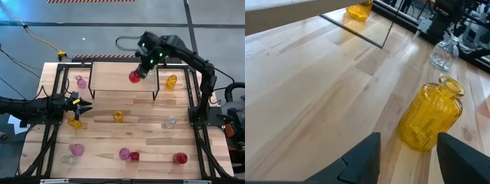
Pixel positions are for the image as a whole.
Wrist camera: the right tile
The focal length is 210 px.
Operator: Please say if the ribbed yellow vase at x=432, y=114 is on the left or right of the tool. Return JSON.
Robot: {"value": "right"}
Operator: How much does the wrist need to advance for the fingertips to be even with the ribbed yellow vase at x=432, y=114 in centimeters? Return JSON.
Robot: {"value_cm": 13.6}
